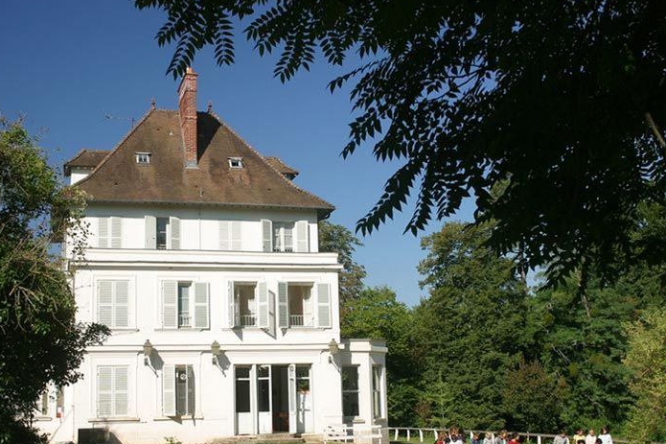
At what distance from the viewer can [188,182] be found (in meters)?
36.4

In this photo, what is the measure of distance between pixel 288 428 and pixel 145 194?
1153cm

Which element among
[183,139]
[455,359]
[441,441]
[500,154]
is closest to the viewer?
[500,154]

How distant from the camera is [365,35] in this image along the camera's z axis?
7.05m

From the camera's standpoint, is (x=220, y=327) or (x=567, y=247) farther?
(x=220, y=327)

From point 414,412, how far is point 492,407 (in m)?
6.58

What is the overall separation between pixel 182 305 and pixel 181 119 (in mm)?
10118

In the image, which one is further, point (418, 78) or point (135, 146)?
point (135, 146)

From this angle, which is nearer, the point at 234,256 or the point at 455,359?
the point at 234,256

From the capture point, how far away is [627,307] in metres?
46.1

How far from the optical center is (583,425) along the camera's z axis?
4630 centimetres

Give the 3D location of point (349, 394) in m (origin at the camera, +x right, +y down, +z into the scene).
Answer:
(0.70, 7.45, 35.84)

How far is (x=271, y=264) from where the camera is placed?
34794 mm

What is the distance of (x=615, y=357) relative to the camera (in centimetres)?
4705

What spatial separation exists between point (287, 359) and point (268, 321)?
1735 millimetres

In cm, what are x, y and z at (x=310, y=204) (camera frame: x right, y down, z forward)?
(-98, -76, 3668)

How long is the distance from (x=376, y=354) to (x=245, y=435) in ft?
22.1

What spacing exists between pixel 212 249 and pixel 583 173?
2987 centimetres

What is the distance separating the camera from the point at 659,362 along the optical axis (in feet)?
97.8

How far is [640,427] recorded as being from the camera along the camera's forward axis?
29.5 m

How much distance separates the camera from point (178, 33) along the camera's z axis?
632cm

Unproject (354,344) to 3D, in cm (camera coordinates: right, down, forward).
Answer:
(89, 520, 3522)

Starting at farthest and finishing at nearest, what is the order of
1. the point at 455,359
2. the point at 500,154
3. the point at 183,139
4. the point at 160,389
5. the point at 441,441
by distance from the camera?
the point at 455,359 → the point at 183,139 → the point at 160,389 → the point at 441,441 → the point at 500,154
